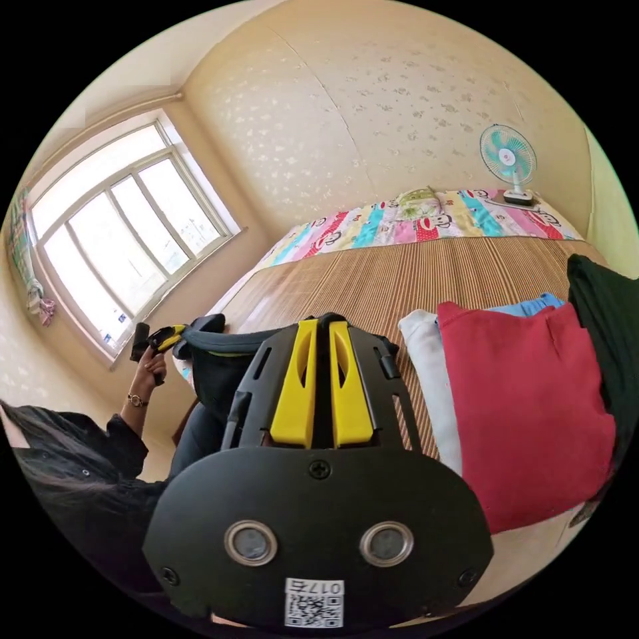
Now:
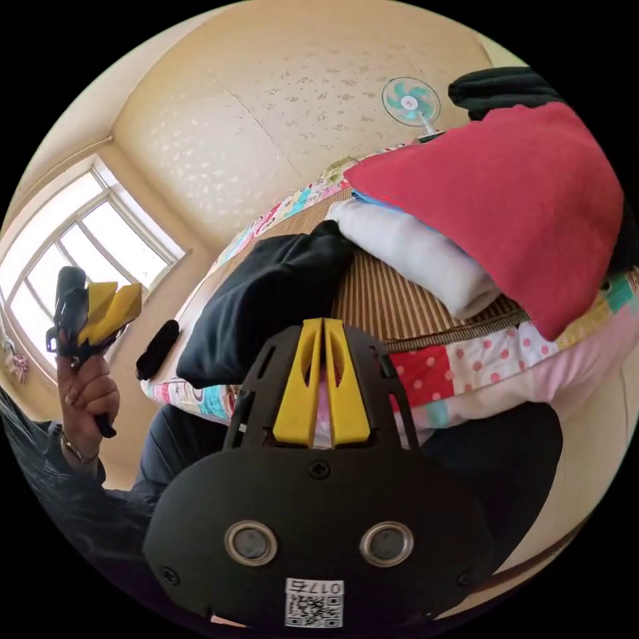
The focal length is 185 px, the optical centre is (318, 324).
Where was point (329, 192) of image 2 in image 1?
[403, 230]
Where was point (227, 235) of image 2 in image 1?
[286, 223]
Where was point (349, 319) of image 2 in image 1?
hidden
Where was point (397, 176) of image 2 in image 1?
[473, 389]
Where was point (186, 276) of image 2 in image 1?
[236, 254]
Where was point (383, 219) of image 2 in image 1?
[445, 397]
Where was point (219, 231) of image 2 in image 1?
[279, 217]
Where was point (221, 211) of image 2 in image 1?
[286, 199]
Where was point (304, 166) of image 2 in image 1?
[382, 181]
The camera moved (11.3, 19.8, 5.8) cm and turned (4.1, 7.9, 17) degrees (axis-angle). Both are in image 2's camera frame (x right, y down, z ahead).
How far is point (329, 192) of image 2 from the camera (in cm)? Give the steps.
Same point in image 1: (403, 230)
Lens distortion: too large to triangulate
Depth by eye ≈ 83.8 cm
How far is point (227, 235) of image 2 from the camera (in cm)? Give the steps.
Same point in image 1: (286, 223)
Lens distortion: too large to triangulate
Depth by eye ≈ 174.9 cm
